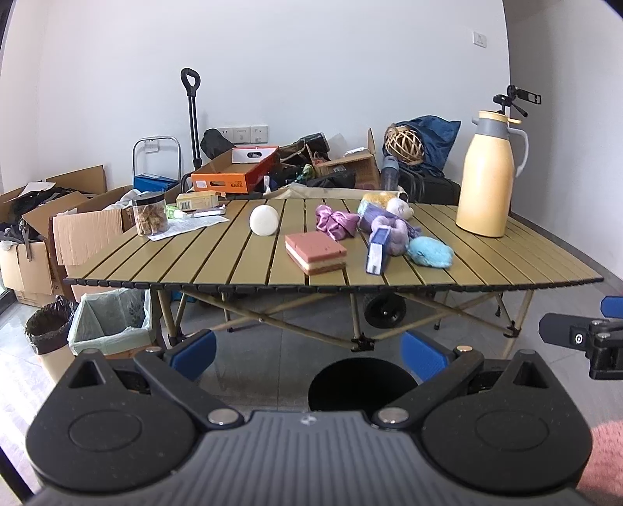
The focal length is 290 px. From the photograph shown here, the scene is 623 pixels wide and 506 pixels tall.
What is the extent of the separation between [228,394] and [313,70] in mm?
1440

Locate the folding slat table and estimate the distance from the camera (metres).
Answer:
(506, 265), 0.498 metres

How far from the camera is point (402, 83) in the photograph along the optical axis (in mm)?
1244

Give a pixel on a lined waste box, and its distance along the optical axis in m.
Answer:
(109, 323), 0.685 m

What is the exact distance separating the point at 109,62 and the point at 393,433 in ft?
6.406

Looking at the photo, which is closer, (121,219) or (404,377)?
(404,377)

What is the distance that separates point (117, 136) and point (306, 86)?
42.76 inches

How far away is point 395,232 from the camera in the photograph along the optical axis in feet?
1.659

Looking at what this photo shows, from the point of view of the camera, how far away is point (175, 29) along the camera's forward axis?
1057mm

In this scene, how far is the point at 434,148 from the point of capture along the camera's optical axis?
3.906 ft

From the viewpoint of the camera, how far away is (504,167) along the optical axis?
0.566 meters

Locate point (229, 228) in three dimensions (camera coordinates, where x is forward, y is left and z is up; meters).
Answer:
(0.667, 0.190, 0.076)

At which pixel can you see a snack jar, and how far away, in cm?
(150,213), 61.5 cm

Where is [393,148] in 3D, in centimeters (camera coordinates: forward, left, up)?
(127.0, -39.8, 53.1)

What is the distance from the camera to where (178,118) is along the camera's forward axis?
128.1 cm

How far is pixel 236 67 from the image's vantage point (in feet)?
3.925

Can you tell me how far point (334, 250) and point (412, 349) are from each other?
0.349 meters

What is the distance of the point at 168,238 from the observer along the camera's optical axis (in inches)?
24.17

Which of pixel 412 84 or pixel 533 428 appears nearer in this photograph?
pixel 533 428

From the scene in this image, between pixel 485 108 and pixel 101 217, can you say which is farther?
pixel 485 108
